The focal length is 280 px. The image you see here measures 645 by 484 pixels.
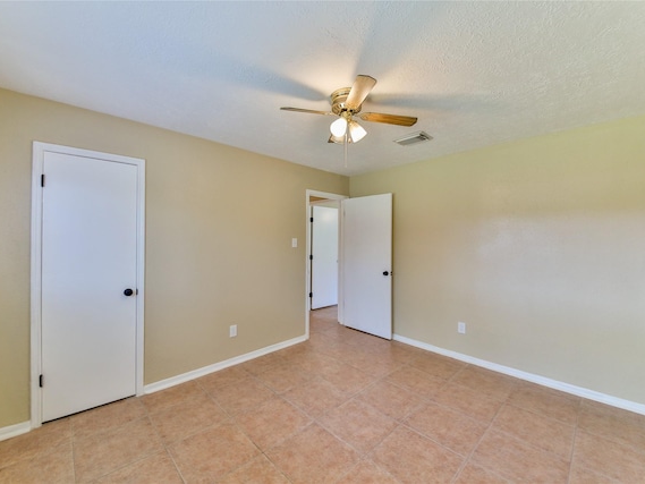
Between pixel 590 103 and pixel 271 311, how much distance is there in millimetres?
3420

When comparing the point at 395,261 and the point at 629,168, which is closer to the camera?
the point at 629,168

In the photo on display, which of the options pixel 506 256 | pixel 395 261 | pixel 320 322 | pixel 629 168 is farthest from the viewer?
pixel 320 322

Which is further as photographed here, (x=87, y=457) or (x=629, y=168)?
(x=629, y=168)

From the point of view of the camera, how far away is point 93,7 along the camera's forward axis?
46.7 inches

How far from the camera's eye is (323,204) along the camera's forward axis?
5.55 m

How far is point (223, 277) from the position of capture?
290 centimetres

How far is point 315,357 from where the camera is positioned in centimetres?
320

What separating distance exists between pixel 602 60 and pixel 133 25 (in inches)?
98.3

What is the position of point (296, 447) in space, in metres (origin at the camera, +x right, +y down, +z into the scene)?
(-0.18, 1.36, 1.82)

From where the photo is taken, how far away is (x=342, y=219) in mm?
4332

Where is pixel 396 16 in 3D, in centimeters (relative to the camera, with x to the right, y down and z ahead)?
(33, -103, 128)

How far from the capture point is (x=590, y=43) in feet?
4.85

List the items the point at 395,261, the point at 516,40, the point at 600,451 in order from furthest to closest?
the point at 395,261 → the point at 600,451 → the point at 516,40

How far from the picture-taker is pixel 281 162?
3.42m

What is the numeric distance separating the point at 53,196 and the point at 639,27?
11.8 feet

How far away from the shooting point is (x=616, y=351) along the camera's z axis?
241 cm

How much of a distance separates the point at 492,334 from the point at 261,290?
8.45ft

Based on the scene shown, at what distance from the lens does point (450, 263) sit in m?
3.31

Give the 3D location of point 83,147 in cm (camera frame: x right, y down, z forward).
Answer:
(-186, -73, 205)

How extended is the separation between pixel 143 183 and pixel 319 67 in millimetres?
1776

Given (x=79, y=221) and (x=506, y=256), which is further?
(x=506, y=256)

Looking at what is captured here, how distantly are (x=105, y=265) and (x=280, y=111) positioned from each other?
6.11 feet
